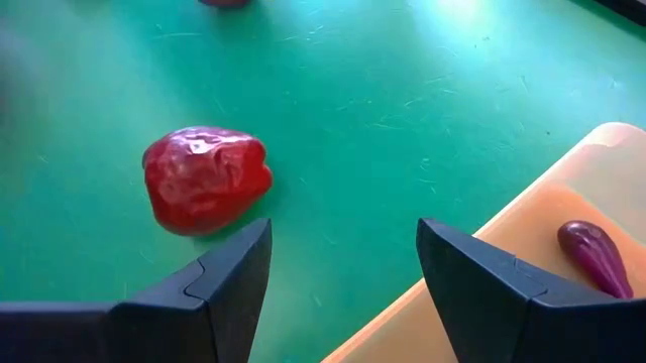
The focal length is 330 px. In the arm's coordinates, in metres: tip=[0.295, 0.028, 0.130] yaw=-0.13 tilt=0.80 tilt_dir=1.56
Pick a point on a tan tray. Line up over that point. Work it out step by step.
Tan tray: pixel (606, 151)
Going straight down, the gripper lands at: (361, 290)
Offset right in the picture ≈ 0.206 m
Offset up in the picture ≈ 0.109 m
Picture right, in the arm's axes = (cos(yaw), sin(yaw)) = (cos(-0.13), sin(-0.13)) = (0.992, -0.130)
Picture up, in the arm's axes = (-sin(yaw), cos(yaw)) = (0.130, 0.992)
Move = offset right × picture right + offset up × picture up = 0.206 × (0.992, -0.130) + 0.109 × (0.130, 0.992) = (0.219, 0.081) m
Target = tip + move = (0.295, 0.028) + (0.219, 0.081) = (0.514, 0.109) m
Length of the move = √(0.219² + 0.081²) = 0.233 m
Lined up before the move (within 0.02 m)? 0.233 ≥ 0.02, so no
